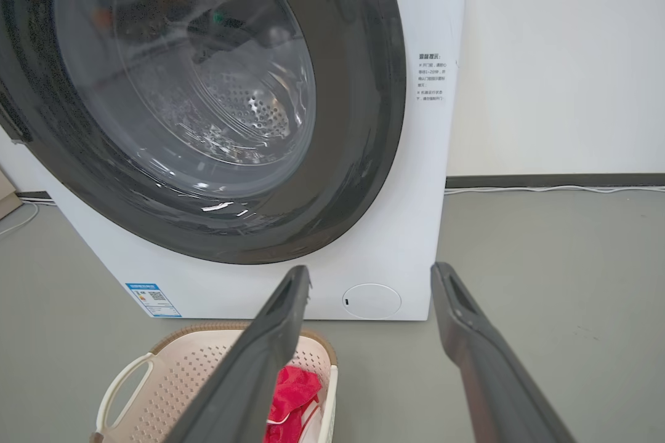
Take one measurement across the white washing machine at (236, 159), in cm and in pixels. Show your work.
Real size ~ 52.1 cm
Edge pixels: (39, 159), (446, 159)
Size in pixels = 446 - 39 = 407 px
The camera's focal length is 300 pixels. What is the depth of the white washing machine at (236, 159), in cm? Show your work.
Depth = focal length * real size / size in pixels = 300 * 52.1 / 407 = 38.4 cm
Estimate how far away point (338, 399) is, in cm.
50.1
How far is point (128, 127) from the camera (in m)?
0.387
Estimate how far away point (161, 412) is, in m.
0.451
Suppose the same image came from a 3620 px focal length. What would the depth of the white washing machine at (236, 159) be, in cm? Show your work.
Depth = focal length * real size / size in pixels = 3620 * 52.1 / 407 = 463.4 cm
